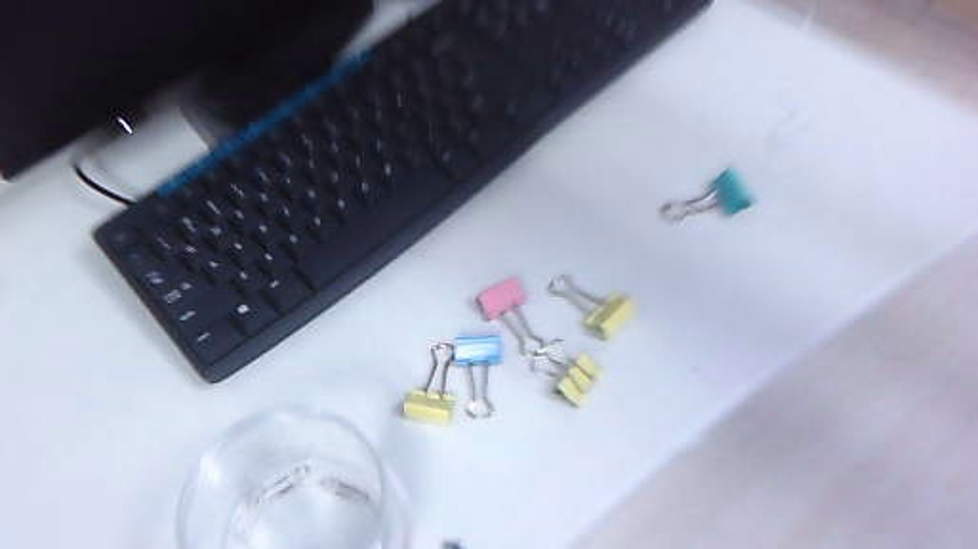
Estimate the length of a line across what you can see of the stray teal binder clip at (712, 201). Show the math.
Real size ≈ 4.6 cm
Edges: (675, 222), (744, 184)
Size in pixels = sqrt((744 - 675)^2 + (222 - 184)^2) = 79 px
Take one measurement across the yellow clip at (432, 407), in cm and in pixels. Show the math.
Real size ≈ 2.7 cm
Edges: (403, 403), (452, 410)
Size in pixels = sqrt((452 - 403)^2 + (410 - 403)^2) = 49 px
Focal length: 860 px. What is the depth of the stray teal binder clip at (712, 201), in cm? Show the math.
Distance = focal length * real size / size in pixels = 860 * 4.6 / 79 = 50.1 cm
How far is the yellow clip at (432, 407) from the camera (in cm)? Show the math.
Distance = focal length * real size / size in pixels = 860 * 2.7 / 49 = 47.4 cm
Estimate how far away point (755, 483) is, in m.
0.484
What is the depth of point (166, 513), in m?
0.469
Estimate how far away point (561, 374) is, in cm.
48.2
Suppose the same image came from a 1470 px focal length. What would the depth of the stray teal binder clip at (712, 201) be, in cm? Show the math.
Distance = focal length * real size / size in pixels = 1470 * 4.6 / 79 = 85.6 cm
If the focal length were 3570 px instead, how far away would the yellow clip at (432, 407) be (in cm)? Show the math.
Distance = focal length * real size / size in pixels = 3570 * 2.7 / 49 = 196.7 cm
